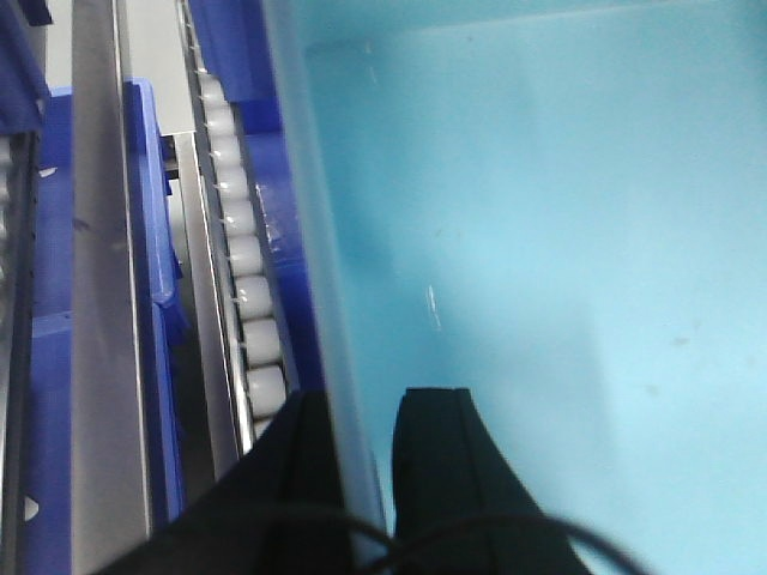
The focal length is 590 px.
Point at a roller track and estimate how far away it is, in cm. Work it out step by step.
Pixel: (233, 252)
Endpoints: (226, 241), (258, 235)
Span in pixels = √((258 - 226)² + (241 - 235)²) = 33 px
True span ≈ 2.2 cm
Distance = focal length × true span / span in pixels = 590 × 2.2 / 33 = 39.3 cm
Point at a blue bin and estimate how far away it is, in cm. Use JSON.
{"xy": [541, 240], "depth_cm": 19.2}
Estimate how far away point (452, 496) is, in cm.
7.8
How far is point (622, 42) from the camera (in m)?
0.206
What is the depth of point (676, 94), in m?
0.203
